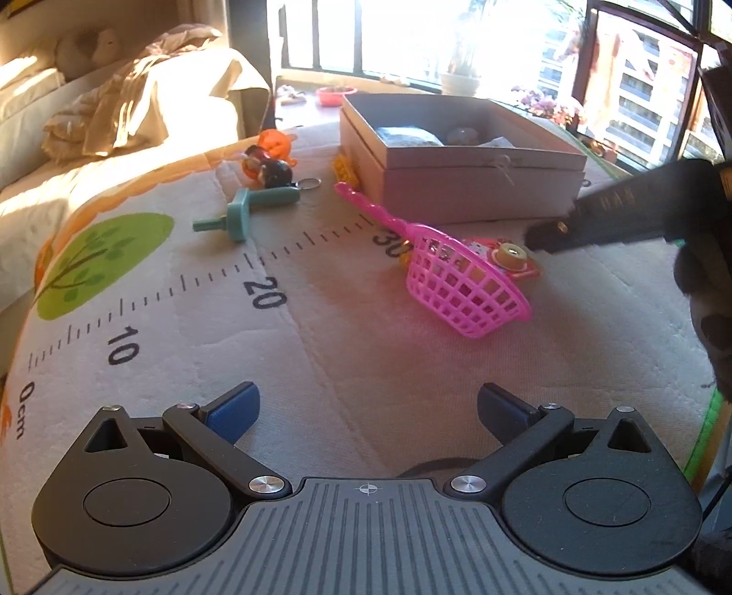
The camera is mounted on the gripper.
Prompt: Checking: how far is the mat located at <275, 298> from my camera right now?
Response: 21.1 centimetres.

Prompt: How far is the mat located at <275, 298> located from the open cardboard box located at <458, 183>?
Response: 15.7 centimetres.

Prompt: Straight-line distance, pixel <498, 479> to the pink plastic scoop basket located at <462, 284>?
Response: 11.8 centimetres.

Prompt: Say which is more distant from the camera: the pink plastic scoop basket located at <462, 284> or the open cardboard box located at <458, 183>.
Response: The open cardboard box.

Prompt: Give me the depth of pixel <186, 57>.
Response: 62.8 centimetres.

